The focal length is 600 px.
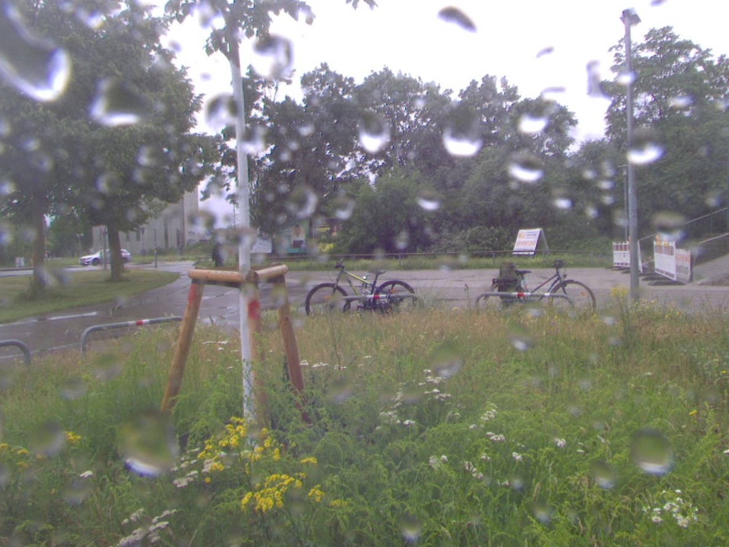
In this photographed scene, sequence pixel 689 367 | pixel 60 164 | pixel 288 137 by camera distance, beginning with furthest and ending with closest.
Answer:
pixel 288 137, pixel 60 164, pixel 689 367

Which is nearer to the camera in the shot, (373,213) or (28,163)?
(28,163)

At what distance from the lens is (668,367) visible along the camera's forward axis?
18.0 ft

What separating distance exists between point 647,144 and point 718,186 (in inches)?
265

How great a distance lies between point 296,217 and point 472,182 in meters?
18.9

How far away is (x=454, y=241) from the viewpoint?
134ft

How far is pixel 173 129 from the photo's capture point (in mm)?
25563

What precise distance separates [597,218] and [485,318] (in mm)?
37777

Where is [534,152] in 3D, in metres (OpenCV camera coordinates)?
(13.06, -8.94, 44.96)

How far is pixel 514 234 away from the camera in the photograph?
42309 millimetres

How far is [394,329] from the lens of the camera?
25.1 ft

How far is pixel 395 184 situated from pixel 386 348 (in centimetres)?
3453

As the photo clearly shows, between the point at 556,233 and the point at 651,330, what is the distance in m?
33.8

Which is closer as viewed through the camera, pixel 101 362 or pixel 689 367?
pixel 689 367

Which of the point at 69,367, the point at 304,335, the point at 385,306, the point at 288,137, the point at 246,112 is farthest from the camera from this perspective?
the point at 288,137

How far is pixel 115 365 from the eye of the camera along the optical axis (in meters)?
6.46

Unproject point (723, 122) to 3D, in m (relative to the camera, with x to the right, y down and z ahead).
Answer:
(22.54, -9.06, 35.92)

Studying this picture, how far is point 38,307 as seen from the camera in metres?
15.2

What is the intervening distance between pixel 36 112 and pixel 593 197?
1505 inches

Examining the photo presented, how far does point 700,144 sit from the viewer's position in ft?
122

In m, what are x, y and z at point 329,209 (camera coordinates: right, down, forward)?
(-2.53, -4.60, 44.85)

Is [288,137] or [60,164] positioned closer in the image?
[60,164]

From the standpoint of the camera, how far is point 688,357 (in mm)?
4549
